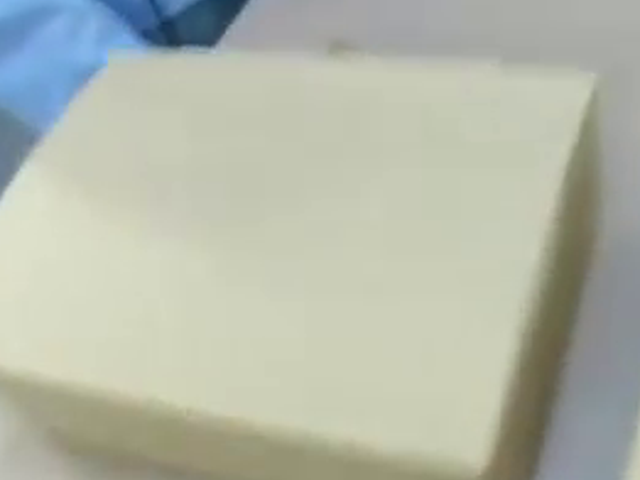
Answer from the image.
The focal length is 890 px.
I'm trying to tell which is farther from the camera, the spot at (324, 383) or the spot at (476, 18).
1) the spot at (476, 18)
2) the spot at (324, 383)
1
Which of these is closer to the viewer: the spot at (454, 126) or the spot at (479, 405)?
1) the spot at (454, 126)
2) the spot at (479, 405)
2
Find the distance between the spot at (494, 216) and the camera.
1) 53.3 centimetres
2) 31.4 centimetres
2
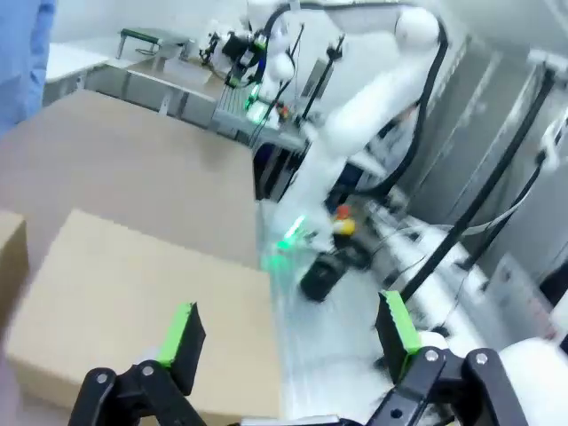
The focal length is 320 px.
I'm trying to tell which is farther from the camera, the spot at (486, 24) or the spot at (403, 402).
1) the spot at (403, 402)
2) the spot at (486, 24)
2
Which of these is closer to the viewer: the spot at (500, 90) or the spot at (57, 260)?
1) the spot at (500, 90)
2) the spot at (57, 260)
2
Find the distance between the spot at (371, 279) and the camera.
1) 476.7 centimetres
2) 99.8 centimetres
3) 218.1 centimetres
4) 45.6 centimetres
2
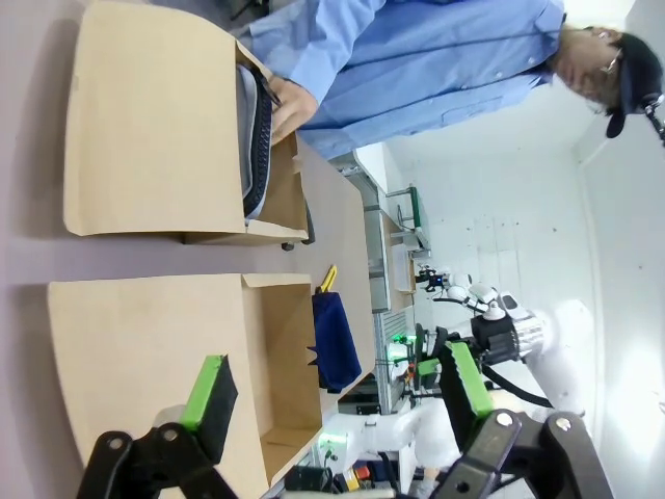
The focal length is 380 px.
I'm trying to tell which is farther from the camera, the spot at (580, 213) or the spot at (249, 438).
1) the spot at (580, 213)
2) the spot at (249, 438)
1
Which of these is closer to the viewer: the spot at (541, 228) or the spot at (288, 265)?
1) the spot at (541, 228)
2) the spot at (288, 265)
2
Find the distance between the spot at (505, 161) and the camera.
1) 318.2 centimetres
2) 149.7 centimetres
1
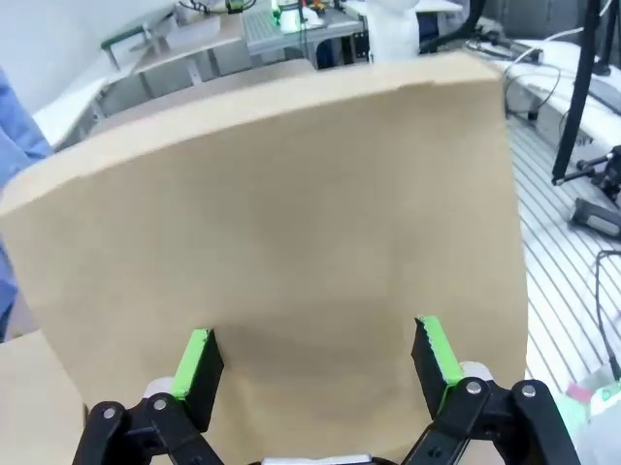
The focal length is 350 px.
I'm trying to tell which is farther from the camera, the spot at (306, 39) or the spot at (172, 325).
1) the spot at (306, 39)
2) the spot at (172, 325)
1
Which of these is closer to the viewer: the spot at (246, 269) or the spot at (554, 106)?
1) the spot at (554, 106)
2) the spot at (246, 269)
2
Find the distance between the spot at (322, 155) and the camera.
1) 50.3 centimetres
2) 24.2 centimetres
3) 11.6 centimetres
3
